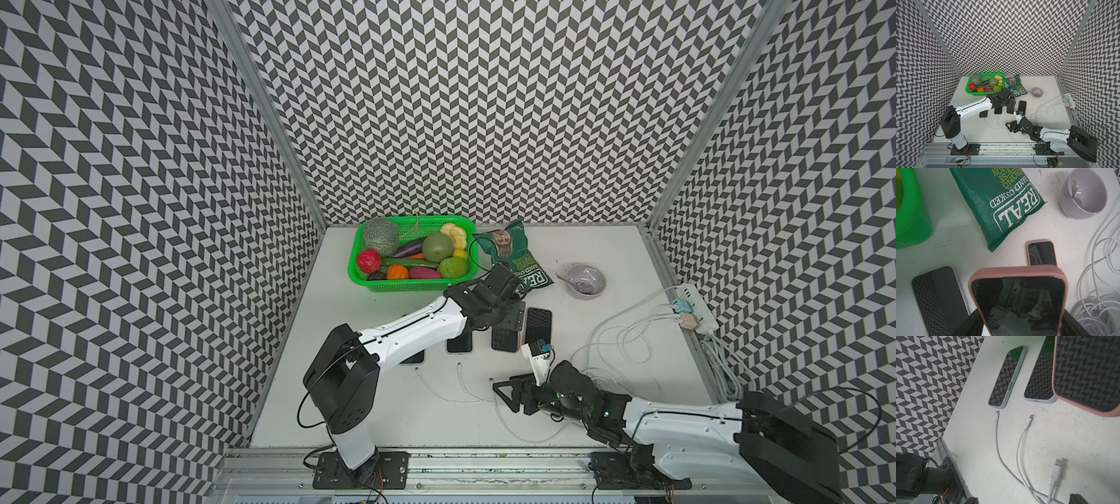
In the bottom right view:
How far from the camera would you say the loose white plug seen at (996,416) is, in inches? It's 11.7 in away.
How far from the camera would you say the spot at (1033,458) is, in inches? It's 7.6 in away.
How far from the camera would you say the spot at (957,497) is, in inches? It's 11.1 in away.
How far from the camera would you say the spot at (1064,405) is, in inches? It's 7.3 in away.
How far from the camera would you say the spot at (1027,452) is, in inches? It's 8.1 in away.
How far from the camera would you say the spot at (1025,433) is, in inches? It's 8.7 in away.
